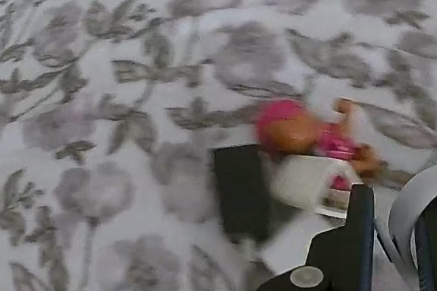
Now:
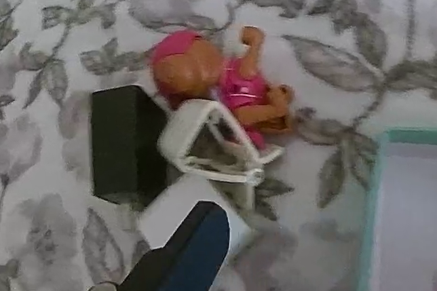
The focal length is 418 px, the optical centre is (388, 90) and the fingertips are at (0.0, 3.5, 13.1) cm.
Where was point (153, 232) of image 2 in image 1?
[277, 261]
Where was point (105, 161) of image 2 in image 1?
[243, 204]
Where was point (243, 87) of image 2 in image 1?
[340, 146]
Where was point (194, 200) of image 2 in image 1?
[312, 230]
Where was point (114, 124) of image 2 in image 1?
[238, 176]
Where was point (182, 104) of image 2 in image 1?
[288, 158]
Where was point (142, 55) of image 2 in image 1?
[231, 115]
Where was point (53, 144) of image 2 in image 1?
[147, 190]
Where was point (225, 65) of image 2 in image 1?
[324, 128]
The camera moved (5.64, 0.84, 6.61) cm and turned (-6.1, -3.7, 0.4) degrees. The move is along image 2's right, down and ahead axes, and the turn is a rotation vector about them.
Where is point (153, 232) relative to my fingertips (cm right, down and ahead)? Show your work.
Same point in image 1: (277, 261)
Lens distortion: too large to triangulate
Depth by eye ≈ 15.3 cm
Right of the camera ≈ -10.2 cm
Down from the camera ≈ 6.2 cm
From the fingertips = (right, down, depth) − fingertips = (-10.2, 6.2, 15.3) − (0.0, 3.5, 13.1) = (-10.2, 2.7, 2.2) cm
Between the fingers? no
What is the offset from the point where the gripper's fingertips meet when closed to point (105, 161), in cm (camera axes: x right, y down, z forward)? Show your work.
Same point in image 1: (243, 204)
Lens distortion: too large to triangulate
Depth by eye ≈ 15.3 cm
Right of the camera ≈ -12.6 cm
Down from the camera ≈ 3.1 cm
From the fingertips = (right, down, depth) − fingertips = (-12.6, 3.1, 15.3) − (0.0, 3.5, 13.1) = (-12.6, -0.4, 2.2) cm
Between the fingers? no
